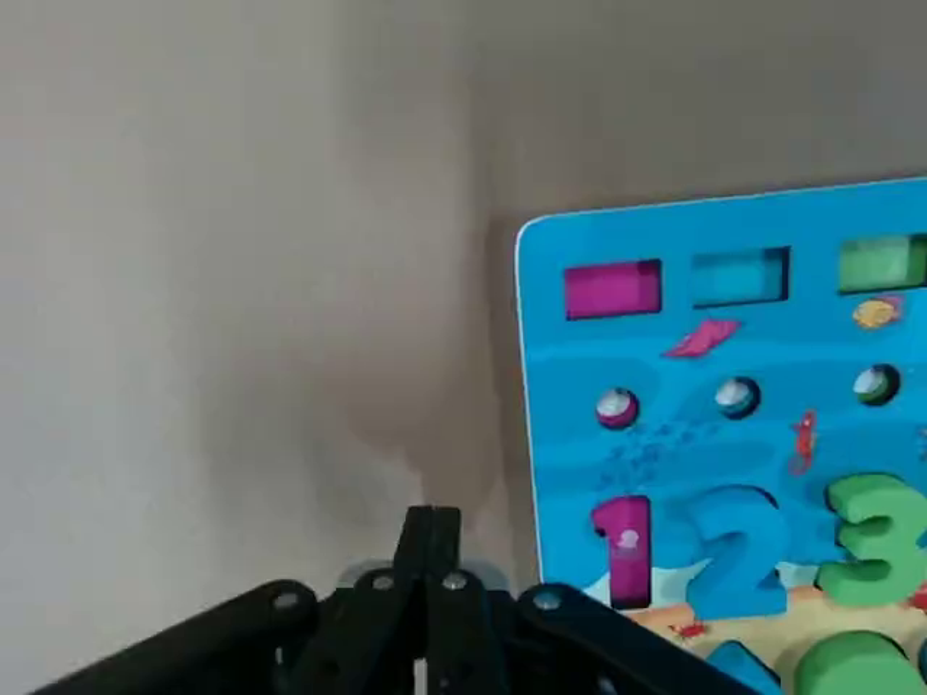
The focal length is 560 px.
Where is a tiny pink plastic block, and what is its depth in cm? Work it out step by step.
Pixel: (616, 288)
Endpoints: (567, 294), (660, 285)
Size in pixels = √((660 - 567)² + (294 - 285)²) = 93 px
Physical size ≈ 2.4 cm
Depth = focal length · physical size / size in pixels = 560 · 2.4 / 93 = 14.5 cm
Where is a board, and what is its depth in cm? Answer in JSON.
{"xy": [726, 348], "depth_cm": 15.0}
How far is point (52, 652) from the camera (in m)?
0.184
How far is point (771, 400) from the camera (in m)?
0.154
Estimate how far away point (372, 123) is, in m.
0.141
